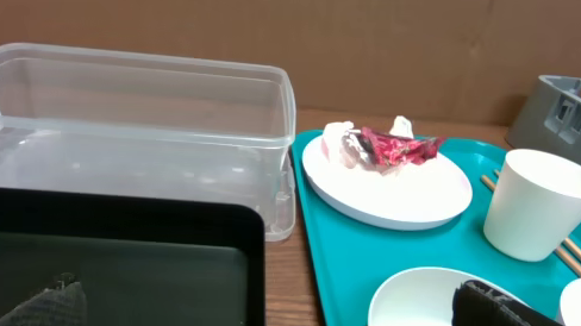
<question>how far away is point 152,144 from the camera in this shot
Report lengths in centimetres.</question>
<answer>29.0 cm</answer>
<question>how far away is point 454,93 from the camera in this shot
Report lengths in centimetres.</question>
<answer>63.4 cm</answer>
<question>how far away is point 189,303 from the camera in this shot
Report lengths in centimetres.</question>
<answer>28.1 cm</answer>
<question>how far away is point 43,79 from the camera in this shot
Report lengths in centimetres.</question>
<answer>43.0 cm</answer>
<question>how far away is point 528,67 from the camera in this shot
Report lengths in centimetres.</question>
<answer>61.8 cm</answer>
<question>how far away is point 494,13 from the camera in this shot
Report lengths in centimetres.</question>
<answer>57.2 cm</answer>
